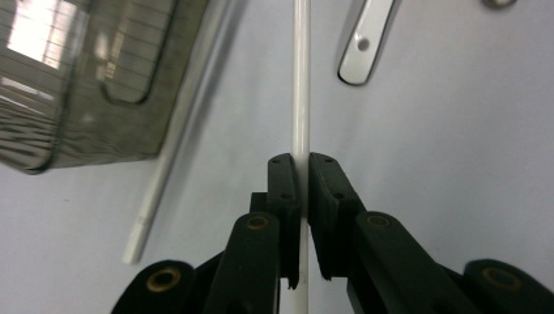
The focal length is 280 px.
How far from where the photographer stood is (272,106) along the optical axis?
169 mm

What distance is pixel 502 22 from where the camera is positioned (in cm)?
14.6

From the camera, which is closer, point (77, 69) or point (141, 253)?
point (77, 69)

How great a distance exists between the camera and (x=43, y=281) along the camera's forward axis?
20.2 cm

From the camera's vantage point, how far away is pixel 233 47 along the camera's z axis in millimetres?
171

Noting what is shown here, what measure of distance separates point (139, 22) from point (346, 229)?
0.404ft

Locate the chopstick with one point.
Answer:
[301, 79]

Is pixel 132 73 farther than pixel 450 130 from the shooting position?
No

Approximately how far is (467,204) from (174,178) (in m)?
0.172

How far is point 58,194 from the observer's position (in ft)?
0.650

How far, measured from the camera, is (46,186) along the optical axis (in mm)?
200

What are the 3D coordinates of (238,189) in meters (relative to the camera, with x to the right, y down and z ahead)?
(-0.023, 0.019, 0.175)

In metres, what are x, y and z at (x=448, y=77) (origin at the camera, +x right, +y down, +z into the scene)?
(0.093, -0.043, 0.152)

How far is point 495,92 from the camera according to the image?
14.8 cm

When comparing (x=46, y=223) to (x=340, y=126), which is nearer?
(x=340, y=126)

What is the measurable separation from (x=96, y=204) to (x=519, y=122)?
10.23 inches

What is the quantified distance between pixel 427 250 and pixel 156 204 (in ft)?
0.547

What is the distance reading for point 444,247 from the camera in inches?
6.13
